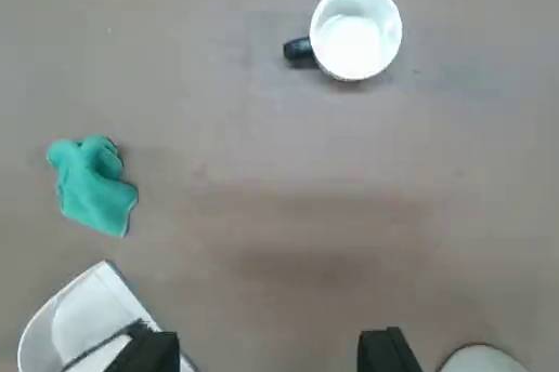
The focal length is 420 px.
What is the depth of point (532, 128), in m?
0.54
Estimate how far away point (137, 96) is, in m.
0.53
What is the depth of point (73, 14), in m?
0.51
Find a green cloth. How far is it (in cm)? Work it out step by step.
Location: (95, 200)
Edges: (83, 140), (107, 233)
Size in pixels = √((107 - 83)² + (233 - 140)²) = 96 px
Real size ≈ 12.0 cm
Distance from the camera = focal length · real size / size in pixels = 420 · 12.0 / 96 = 52.5 cm
